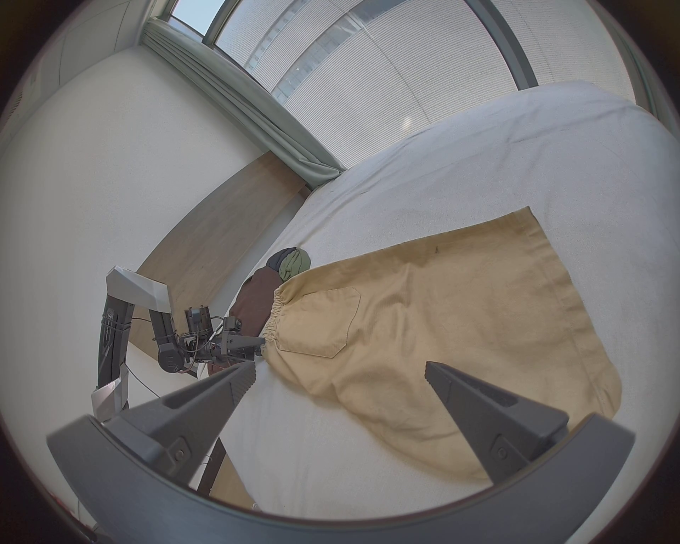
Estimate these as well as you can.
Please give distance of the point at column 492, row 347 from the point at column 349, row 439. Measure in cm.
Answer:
It's about 17.9 cm.
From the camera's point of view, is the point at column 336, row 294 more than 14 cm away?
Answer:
Yes
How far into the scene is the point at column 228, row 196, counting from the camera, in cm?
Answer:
About 95.7 cm from the camera.
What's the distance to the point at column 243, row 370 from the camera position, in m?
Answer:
0.080 m from the camera.
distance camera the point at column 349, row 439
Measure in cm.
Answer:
I'd estimate 16.3 cm.
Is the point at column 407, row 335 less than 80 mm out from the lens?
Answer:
No
